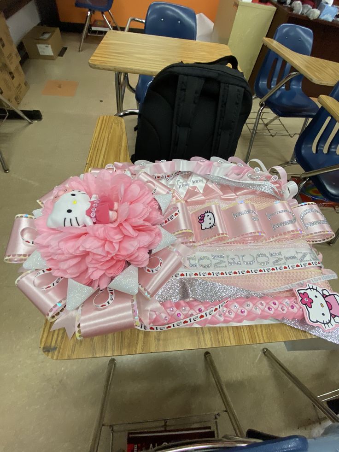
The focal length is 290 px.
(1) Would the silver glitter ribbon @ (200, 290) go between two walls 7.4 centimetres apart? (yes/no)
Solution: Yes.
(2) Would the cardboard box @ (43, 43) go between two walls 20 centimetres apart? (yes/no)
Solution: No.
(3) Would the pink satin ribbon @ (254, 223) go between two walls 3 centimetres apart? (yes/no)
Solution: No.
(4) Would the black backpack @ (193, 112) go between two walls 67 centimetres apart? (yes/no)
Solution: Yes.
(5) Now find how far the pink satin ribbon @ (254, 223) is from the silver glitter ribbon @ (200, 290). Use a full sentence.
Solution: The pink satin ribbon @ (254, 223) lies at a distance from the silver glitter ribbon @ (200, 290) of about 17.5 centimetres.
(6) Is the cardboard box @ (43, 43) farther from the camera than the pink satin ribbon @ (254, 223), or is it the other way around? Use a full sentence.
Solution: Depth comparison of the cardboard box @ (43, 43) and the pink satin ribbon @ (254, 223): the farther is the cardboard box.
